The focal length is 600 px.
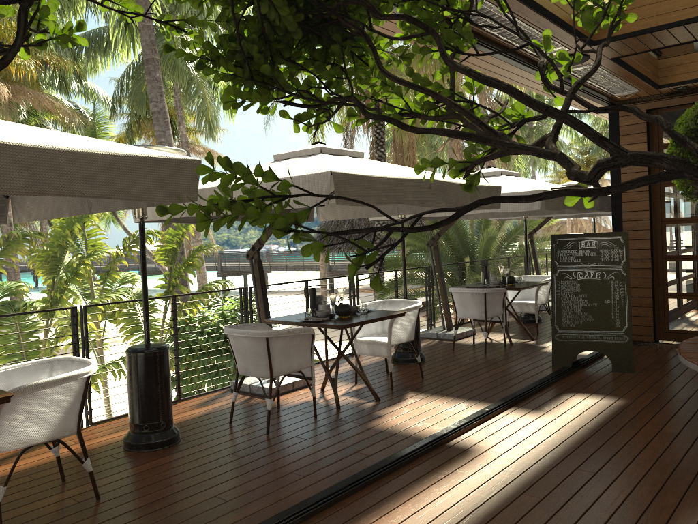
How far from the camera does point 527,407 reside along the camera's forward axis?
16.2 feet

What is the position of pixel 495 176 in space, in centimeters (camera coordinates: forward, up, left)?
(767, 94, -187)

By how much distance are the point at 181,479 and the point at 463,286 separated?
507 cm

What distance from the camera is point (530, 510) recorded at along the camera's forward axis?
3.13m

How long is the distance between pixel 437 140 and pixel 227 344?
38.6 meters

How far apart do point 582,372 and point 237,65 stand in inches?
229

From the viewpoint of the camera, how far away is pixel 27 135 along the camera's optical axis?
267cm

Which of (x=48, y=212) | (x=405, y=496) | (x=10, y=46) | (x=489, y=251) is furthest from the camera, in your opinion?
(x=489, y=251)

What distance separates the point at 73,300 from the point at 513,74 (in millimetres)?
8752

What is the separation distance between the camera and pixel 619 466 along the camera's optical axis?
3645 mm

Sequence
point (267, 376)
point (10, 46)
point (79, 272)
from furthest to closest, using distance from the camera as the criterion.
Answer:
point (79, 272) > point (267, 376) > point (10, 46)

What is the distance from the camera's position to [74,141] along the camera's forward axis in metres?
2.77

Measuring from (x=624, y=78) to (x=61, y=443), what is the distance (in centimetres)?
601

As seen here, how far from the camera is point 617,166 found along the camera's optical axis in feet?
2.06

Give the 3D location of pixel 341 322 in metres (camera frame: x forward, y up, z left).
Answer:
(5.03, -0.60, 0.07)

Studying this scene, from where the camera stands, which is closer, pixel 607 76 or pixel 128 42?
pixel 607 76

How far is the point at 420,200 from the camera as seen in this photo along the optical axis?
458 centimetres

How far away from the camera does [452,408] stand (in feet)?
16.4

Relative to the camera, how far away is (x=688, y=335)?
720 centimetres

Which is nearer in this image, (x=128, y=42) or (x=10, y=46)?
(x=10, y=46)

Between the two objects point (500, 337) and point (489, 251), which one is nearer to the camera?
point (500, 337)

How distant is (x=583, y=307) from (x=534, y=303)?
6.79 feet

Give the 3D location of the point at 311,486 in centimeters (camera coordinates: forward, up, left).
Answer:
(355, -138, 22)
